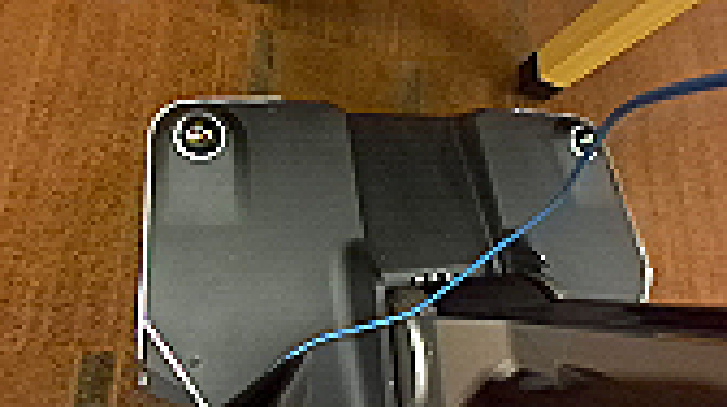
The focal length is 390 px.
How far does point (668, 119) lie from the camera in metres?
1.11

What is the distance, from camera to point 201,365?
0.37m

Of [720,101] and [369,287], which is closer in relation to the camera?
[369,287]

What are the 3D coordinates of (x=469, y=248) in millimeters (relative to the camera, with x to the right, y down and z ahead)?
(138, 59, 510)

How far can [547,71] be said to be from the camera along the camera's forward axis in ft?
2.87

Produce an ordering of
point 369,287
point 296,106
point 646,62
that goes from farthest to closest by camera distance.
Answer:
1. point 646,62
2. point 296,106
3. point 369,287

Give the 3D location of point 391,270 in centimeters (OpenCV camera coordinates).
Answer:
(3.4, 7.9, 46.4)

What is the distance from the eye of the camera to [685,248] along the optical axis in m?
1.03

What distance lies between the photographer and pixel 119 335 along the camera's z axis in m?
0.61

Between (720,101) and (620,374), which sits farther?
(720,101)

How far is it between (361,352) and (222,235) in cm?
18.4

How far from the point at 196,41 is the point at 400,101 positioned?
16.45 inches

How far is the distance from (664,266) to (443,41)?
793mm

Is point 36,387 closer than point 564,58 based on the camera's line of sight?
Yes

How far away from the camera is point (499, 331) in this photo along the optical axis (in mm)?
269

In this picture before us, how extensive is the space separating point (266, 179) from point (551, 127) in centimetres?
43.0

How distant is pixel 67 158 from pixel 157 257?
15.86 inches

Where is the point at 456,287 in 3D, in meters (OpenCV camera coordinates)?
(0.092, 0.084, 0.388)

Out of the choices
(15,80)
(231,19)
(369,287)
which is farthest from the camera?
(231,19)

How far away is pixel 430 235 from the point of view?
50.0 centimetres

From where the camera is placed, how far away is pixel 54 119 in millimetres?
651

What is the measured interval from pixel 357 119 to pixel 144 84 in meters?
0.42

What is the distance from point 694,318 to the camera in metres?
0.21
